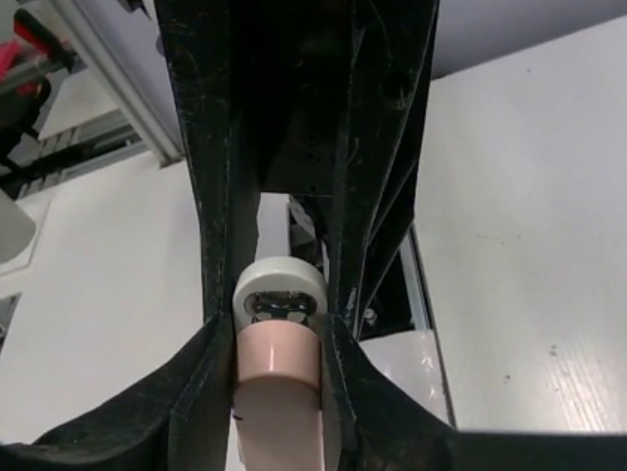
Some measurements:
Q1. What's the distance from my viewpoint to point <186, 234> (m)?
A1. 0.700m

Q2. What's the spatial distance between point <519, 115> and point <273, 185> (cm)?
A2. 52.1cm

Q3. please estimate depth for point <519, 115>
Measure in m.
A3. 0.631m

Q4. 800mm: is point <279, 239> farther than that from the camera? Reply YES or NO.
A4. NO

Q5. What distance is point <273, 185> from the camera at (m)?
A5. 0.177m

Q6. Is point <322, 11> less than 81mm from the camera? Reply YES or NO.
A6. NO

